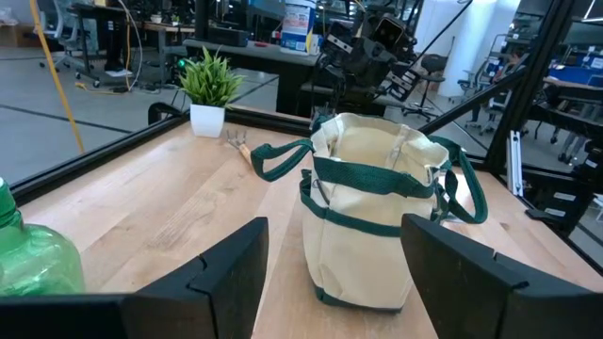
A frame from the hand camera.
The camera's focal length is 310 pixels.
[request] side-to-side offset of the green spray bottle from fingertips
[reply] Left by 18.8 centimetres.
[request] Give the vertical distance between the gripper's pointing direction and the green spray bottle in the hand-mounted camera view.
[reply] Down by 7.2 centimetres.
